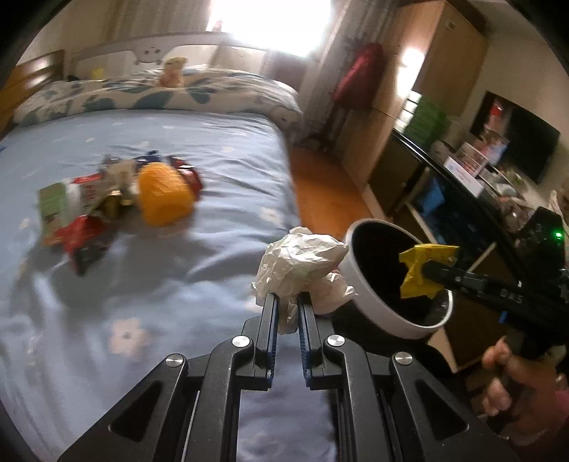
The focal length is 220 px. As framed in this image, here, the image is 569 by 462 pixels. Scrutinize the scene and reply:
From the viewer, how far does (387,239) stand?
1.250ft

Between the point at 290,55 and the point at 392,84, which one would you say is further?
the point at 290,55

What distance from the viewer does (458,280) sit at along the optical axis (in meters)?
0.14

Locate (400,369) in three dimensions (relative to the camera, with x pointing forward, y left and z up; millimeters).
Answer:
(61, -40, -44)

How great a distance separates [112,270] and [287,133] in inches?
37.34

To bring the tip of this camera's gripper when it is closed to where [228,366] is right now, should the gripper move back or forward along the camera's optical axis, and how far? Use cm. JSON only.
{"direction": "back", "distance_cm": 6.7}

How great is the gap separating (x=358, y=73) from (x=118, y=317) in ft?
6.60

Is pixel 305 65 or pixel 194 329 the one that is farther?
pixel 305 65

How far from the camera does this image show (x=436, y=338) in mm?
813

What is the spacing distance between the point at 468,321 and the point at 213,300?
3.441ft

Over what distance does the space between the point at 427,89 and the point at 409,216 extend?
0.96 metres

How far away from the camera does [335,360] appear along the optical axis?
0.241 feet

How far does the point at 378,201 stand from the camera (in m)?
1.44

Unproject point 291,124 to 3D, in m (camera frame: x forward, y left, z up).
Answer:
(0.897, -0.017, 0.545)

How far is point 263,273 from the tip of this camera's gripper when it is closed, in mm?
23

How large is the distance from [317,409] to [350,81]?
199.5 cm

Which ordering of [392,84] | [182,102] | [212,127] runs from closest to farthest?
[212,127]
[182,102]
[392,84]

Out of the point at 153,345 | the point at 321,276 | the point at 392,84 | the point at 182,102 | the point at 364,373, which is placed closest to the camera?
the point at 364,373

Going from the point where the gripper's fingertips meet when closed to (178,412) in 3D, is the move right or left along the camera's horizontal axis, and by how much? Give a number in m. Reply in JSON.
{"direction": "left", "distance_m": 0.034}

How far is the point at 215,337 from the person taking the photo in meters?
0.19

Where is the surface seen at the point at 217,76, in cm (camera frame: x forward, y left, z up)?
(89.1, 38.1, 91.1)

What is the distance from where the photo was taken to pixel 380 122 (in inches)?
55.58

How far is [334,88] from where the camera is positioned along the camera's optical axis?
1581 mm

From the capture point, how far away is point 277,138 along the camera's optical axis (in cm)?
68.3

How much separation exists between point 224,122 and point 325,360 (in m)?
0.80

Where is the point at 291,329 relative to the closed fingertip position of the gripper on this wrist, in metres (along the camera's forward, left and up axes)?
(-0.007, -0.003, -0.015)

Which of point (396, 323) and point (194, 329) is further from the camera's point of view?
point (396, 323)
